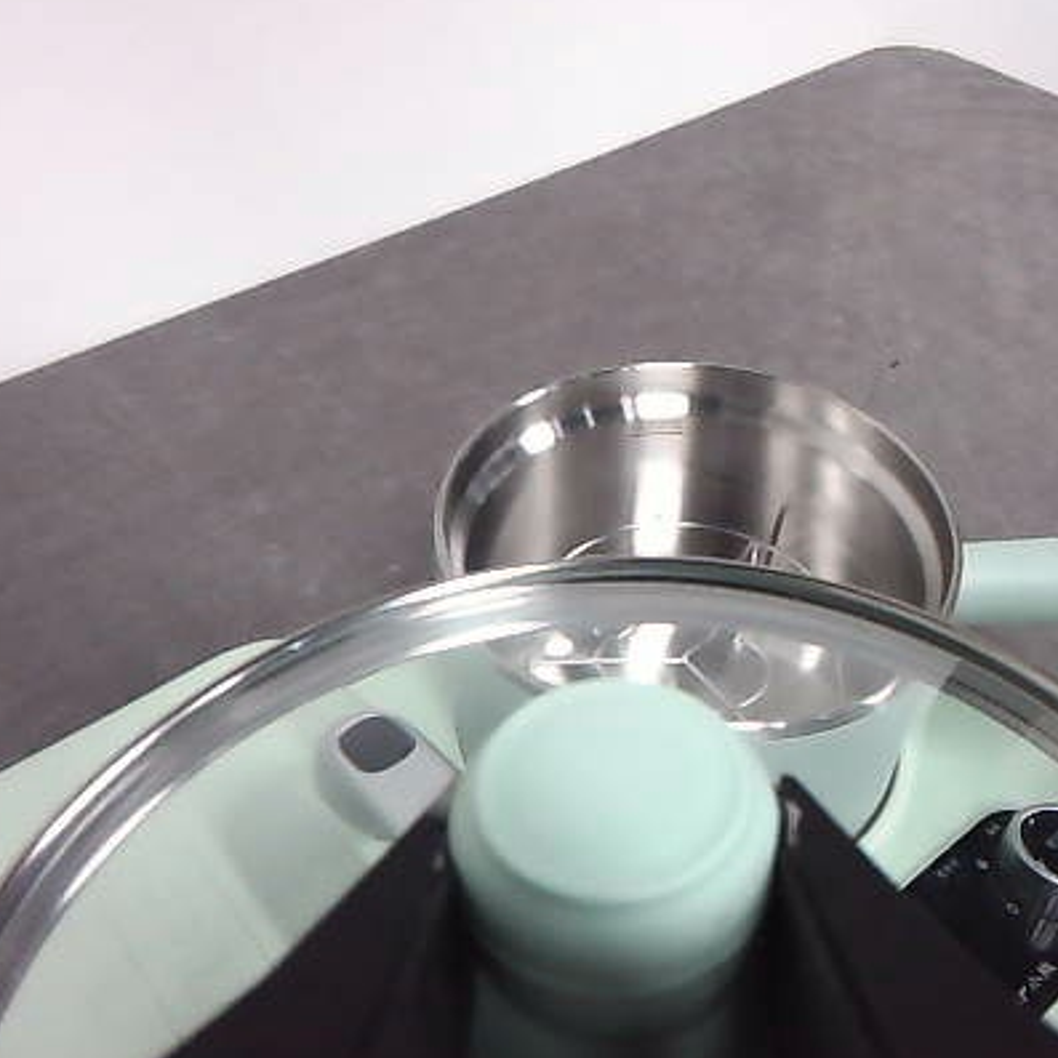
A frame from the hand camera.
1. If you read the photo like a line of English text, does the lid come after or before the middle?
after
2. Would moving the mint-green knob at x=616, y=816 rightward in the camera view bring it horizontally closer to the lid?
yes
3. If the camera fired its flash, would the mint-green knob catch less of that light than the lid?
no
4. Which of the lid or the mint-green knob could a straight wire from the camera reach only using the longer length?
the lid
